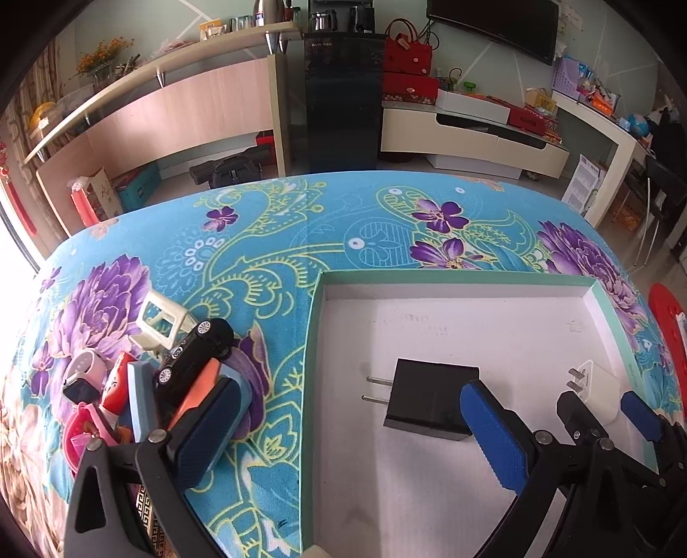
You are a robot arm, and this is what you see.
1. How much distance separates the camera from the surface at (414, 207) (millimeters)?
Estimated at 277 mm.
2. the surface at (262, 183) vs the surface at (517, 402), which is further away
The surface at (262, 183) is further away.
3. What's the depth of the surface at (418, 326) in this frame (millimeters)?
It's 193 mm away.
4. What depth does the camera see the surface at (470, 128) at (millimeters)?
The camera is 1015 mm from the surface at (470, 128).
